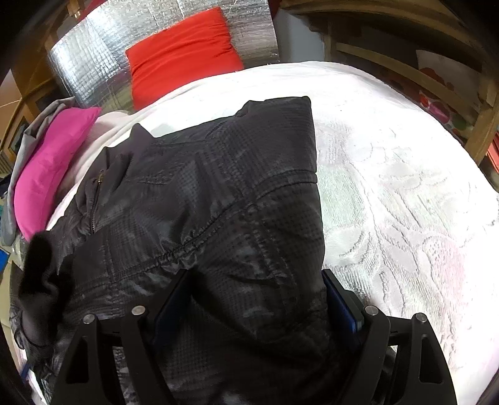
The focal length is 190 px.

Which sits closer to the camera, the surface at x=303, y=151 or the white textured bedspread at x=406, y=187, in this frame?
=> the surface at x=303, y=151
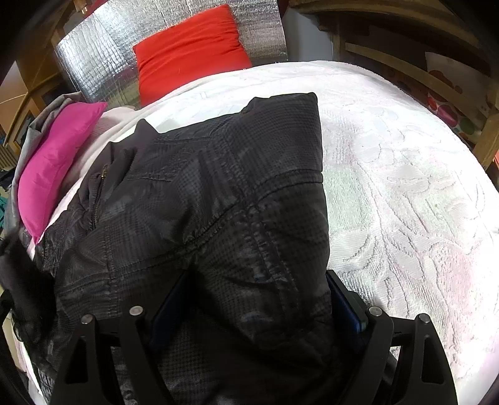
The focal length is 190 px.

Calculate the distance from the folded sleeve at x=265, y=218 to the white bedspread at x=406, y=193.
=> 13.2 cm
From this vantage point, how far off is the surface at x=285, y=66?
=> 36.3 cm
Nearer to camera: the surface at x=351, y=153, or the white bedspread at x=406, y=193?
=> the white bedspread at x=406, y=193
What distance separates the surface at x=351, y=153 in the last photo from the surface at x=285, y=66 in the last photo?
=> 37.8 cm
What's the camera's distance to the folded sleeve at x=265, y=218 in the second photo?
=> 9.6 cm
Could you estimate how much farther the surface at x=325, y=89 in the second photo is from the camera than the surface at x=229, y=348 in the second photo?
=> 15.7 cm
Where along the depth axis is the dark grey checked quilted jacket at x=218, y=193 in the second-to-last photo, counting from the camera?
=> 11.3 cm
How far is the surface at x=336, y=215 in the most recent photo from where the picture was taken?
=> 13.7 cm
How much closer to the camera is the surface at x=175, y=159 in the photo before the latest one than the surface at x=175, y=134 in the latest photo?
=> 3.4 cm
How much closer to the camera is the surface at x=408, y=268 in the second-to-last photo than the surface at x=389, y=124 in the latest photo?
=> 7.2 cm
